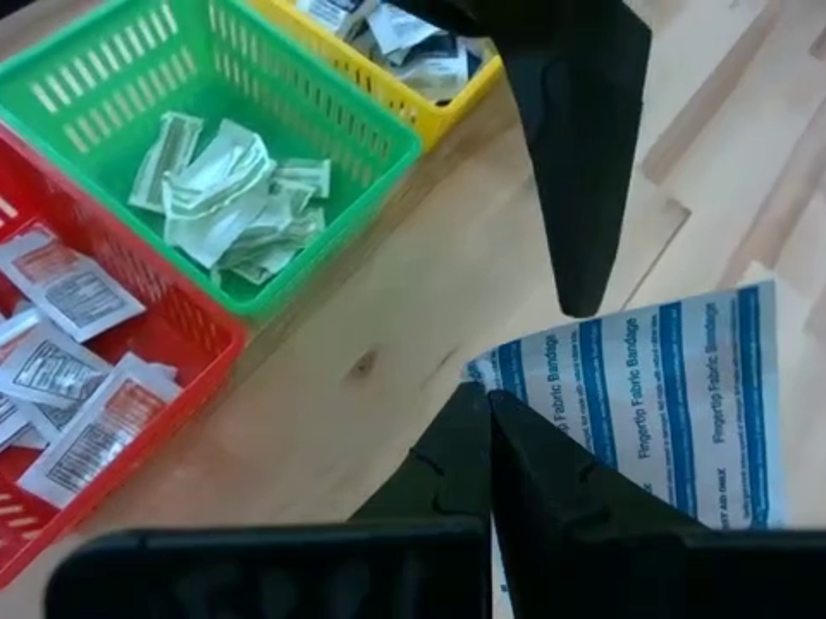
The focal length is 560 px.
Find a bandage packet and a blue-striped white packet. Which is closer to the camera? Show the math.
Bandage packet: pixel (61, 277), depth ~ 24.8 cm
Blue-striped white packet: pixel (649, 379), depth ~ 11.1 cm
Comparison: 11.1 < 24.8
Closer to the camera: blue-striped white packet
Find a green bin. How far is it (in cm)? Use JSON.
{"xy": [152, 57], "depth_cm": 27.5}
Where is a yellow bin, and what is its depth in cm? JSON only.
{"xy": [427, 117], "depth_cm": 25.8}
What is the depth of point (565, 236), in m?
0.118
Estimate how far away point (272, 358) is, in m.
0.261
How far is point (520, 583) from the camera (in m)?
0.080
